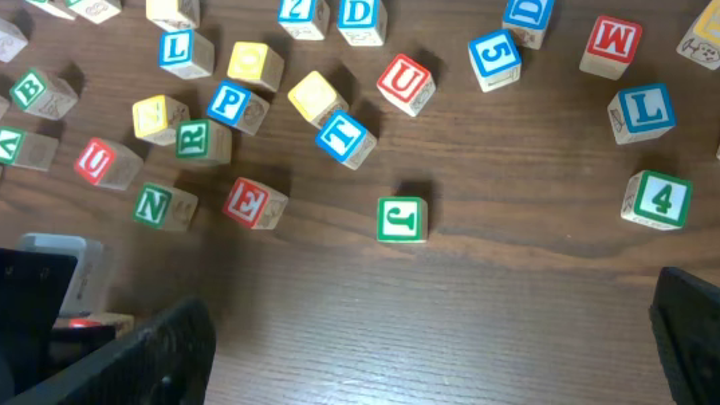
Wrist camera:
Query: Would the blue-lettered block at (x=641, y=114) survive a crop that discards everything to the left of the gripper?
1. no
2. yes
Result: 2
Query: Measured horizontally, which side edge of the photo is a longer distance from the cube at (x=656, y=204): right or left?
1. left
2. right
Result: 1
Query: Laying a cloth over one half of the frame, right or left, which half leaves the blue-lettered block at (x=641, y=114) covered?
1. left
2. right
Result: 2
